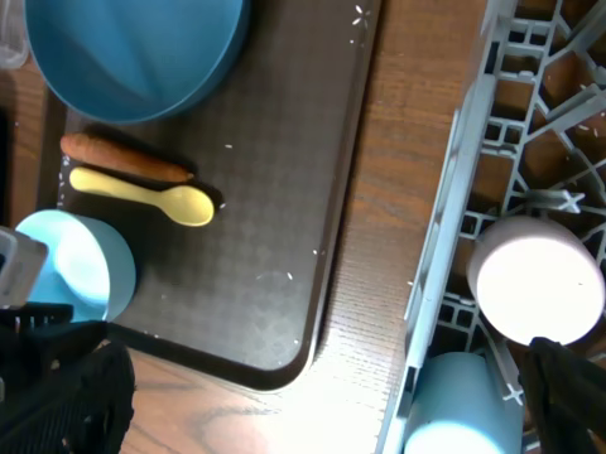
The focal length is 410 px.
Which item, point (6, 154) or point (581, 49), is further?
point (6, 154)

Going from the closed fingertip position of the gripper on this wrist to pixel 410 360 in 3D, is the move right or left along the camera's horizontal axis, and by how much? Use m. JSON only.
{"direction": "right", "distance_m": 0.055}

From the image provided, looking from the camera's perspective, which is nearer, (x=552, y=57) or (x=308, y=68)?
(x=552, y=57)

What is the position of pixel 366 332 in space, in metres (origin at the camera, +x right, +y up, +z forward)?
(0.052, -0.085, 0.329)

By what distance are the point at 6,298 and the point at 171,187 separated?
0.523 feet

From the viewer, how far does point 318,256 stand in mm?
334

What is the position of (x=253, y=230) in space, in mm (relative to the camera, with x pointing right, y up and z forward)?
(-42, -3, 350)

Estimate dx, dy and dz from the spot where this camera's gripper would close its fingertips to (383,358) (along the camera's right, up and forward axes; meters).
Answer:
(0.061, -0.071, 0.231)

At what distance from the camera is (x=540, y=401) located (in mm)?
87

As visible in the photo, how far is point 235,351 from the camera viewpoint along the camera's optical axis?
0.364 m

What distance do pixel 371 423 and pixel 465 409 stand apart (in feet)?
0.415

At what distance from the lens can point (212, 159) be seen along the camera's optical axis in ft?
1.170

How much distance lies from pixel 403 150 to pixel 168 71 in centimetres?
21.5

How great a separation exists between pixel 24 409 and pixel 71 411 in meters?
0.011

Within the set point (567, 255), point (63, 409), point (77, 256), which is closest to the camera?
point (63, 409)

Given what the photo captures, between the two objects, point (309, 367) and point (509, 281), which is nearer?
point (509, 281)

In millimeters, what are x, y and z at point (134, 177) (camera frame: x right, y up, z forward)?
(-153, 46, 378)

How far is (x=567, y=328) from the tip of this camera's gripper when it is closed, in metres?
0.157

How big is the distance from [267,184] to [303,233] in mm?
51

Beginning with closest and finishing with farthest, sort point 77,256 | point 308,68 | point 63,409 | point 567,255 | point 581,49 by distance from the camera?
point 63,409
point 567,255
point 581,49
point 308,68
point 77,256

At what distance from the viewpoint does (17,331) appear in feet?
0.916

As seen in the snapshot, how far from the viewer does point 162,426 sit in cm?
39.4

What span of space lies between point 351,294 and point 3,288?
0.751ft

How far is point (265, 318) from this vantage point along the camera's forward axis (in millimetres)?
352

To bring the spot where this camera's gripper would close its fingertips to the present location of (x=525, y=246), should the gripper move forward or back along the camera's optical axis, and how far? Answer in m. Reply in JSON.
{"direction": "forward", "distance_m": 0.102}

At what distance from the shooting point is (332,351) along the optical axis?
0.339 metres

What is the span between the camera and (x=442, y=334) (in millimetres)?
302
